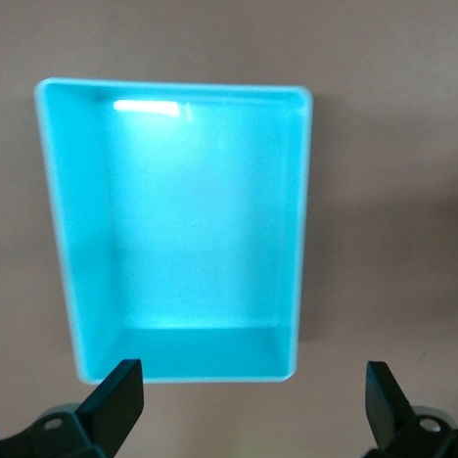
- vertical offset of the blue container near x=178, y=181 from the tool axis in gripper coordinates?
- 10.6 centimeters up
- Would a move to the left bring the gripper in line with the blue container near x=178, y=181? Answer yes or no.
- yes
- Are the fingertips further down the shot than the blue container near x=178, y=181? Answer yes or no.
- yes
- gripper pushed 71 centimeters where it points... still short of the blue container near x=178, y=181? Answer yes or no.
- no
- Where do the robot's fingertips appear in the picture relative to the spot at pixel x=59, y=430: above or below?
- above
